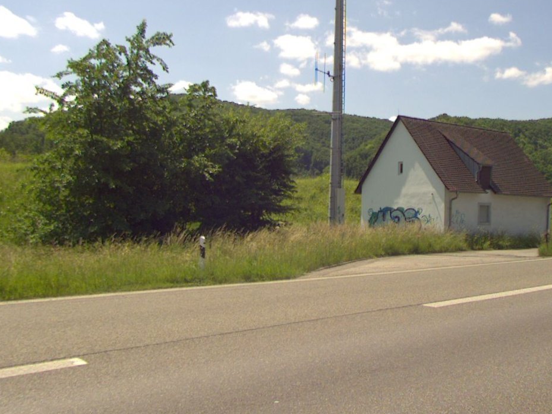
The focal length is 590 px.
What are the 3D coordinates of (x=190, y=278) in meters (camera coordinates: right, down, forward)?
(-1.91, 1.56, 13.30)

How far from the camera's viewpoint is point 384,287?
11.9 metres

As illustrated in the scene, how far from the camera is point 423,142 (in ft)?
107

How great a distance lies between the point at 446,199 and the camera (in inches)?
1224

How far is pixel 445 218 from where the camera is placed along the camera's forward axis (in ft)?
102

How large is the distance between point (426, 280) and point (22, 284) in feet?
27.9

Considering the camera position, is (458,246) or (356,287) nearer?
(356,287)

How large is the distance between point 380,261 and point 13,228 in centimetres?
1281

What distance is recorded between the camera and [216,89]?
84.7ft

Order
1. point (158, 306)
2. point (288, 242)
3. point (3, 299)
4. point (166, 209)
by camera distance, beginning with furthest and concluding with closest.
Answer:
point (166, 209) → point (288, 242) → point (3, 299) → point (158, 306)

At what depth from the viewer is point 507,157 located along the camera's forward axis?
1427 inches

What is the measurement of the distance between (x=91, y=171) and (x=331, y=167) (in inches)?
496

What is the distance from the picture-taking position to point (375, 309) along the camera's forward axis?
9045 millimetres

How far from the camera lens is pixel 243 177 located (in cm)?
2725

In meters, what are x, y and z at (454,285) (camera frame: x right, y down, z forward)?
(3.75, 1.58, 12.27)

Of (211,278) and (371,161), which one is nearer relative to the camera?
(211,278)

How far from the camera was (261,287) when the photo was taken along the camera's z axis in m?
12.2

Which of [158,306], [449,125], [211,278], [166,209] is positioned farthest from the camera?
[449,125]

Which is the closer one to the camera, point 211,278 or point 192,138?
point 211,278

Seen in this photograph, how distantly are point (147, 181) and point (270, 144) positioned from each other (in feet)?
18.5

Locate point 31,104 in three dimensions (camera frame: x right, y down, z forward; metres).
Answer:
(-9.21, -3.71, 22.51)

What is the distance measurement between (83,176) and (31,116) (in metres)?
3.55

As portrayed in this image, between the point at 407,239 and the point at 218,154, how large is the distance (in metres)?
9.30
